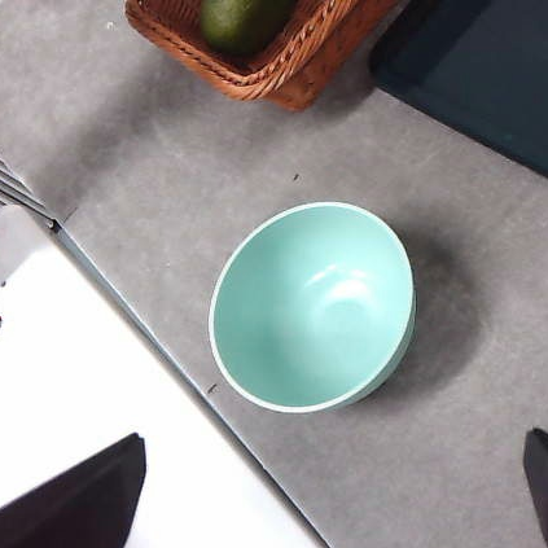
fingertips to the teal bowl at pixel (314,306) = 25 cm
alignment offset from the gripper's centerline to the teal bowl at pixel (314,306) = left by 1 cm, down by 6 cm
